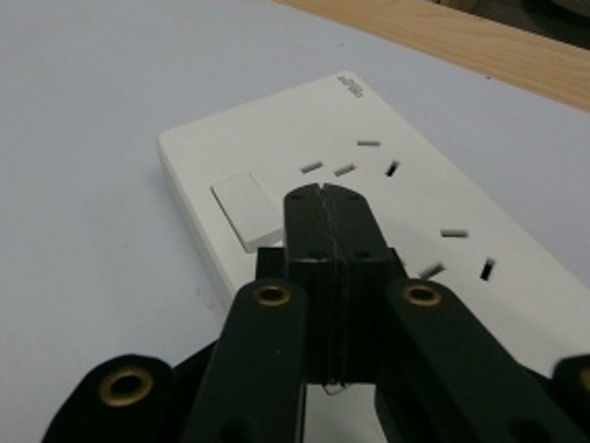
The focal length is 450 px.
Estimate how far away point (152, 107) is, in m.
0.213
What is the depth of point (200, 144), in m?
0.159
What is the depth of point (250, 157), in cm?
15.4
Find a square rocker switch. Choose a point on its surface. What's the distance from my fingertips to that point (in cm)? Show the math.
Where the fingertips would meet: at (317, 219), depth ≈ 11.2 cm
Square rocker switch: at (242, 206), depth ≈ 13.9 cm
Ahead = object depth − fingertip depth = 13.9 − 11.2 = 2.7 cm
Right of the fingertips ≈ -2.1 cm
Down from the fingertips ≈ -0.2 cm
Distance = √(ahead² + right² + down²) = √(2.7² + (-2.1)² + (-0.2)²) = 3.4 cm
